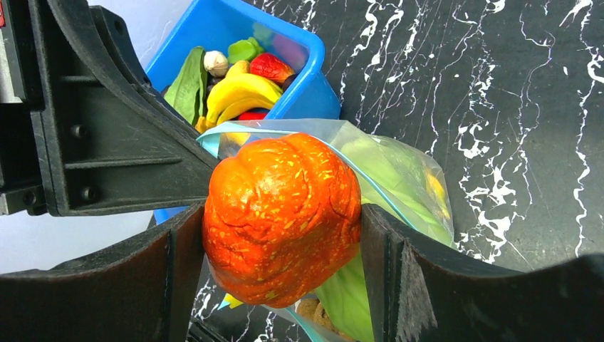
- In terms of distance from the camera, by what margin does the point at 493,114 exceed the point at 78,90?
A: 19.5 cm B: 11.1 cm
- A
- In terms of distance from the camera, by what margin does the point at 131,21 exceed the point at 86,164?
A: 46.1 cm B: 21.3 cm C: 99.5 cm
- A
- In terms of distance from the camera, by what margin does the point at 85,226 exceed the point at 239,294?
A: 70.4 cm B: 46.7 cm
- B
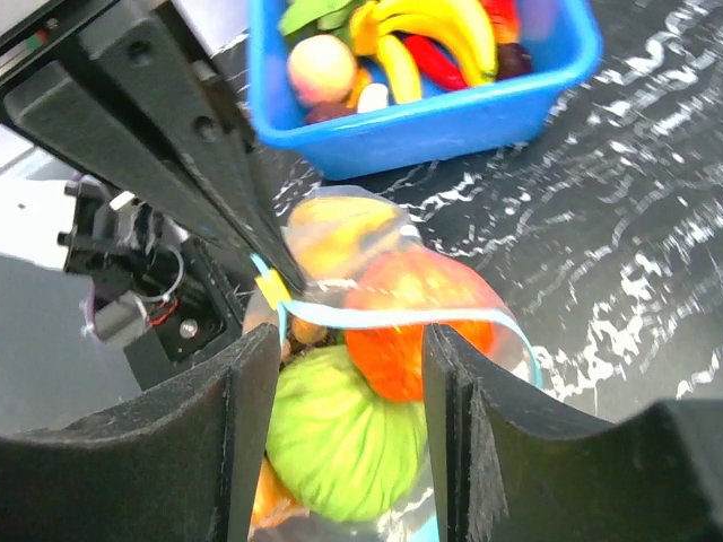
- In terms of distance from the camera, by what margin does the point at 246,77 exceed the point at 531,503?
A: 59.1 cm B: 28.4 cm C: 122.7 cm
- A
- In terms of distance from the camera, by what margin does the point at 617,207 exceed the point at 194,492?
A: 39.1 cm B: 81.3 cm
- A
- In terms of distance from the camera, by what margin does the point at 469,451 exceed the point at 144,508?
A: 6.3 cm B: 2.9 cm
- B
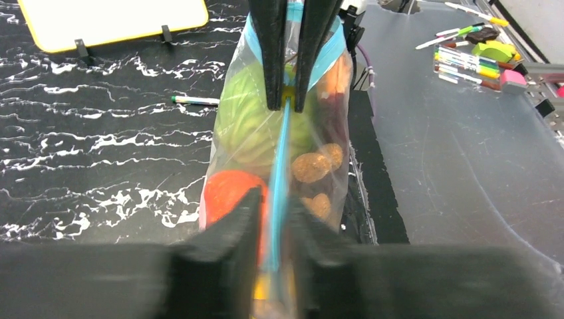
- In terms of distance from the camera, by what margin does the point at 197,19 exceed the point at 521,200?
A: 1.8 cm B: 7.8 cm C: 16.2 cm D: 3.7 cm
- B
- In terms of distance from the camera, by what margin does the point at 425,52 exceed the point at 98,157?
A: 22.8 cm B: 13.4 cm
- A
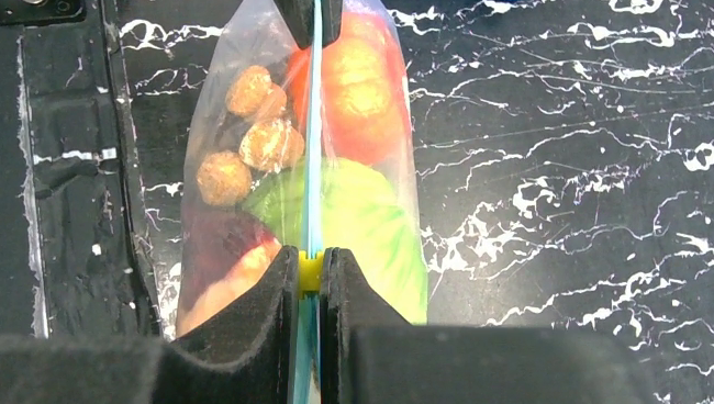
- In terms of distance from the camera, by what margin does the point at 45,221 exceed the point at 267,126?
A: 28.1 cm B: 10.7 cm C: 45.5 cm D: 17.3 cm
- D
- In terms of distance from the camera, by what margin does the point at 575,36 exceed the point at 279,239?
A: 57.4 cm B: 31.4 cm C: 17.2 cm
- B
